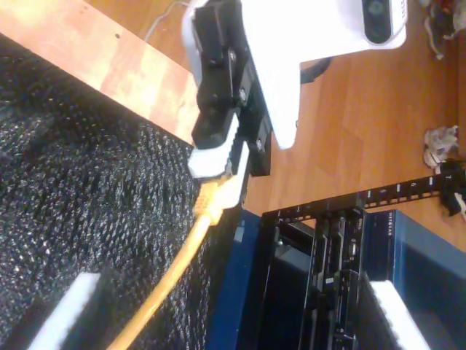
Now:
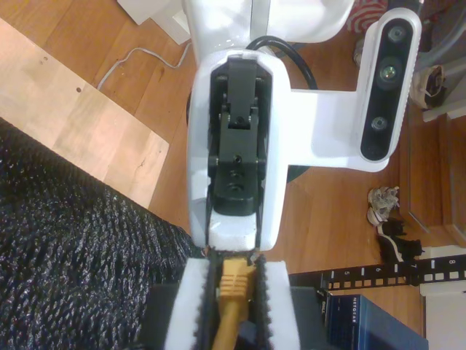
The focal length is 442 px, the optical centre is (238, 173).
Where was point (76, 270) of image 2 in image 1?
[128, 197]
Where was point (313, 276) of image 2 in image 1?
[349, 198]
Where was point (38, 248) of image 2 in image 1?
[92, 176]
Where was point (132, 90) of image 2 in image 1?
[175, 45]
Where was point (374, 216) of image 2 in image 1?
[431, 158]
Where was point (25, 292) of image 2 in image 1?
[84, 215]
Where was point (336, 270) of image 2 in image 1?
[372, 189]
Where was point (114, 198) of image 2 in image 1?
[157, 132]
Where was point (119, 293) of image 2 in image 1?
[168, 217]
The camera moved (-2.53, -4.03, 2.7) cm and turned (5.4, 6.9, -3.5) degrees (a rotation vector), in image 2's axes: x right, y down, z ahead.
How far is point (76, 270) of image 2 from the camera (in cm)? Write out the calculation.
Match in image 1: (128, 197)
Lens distortion: small
Corrected for the turn = (128, 197) rotated by (-5.4, -6.9, 3.5) degrees = (65, 232)
Parallax in y = 232 - 270 = -38 px
Pixels from centre = 232 - 173 = 59 px
Depth = (focal length × move down - pixels from centre × move ahead) / parallax = (442 × (-4.03) - 59 × 2.7) / (-38) = (-1781.26 - 159.3) / (-38) = -1940.56 / (-38) = 51.1 cm
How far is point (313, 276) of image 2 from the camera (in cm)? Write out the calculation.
Match in image 1: (349, 198)
Lens distortion: small
Corrected for the turn = (349, 198) rotated by (-5.4, -6.9, 3.5) degrees = (292, 244)
Parallax in y = 244 - 276 = -32 px
Pixels from centre = 244 - 173 = 71 px
Depth = (focal length × move down - pixels from centre × move ahead) / parallax = (442 × (-4.03) - 71 × 2.7) / (-32) = (-1781.26 - 191.7) / (-32) = -1972.96 / (-32) = 61.7 cm
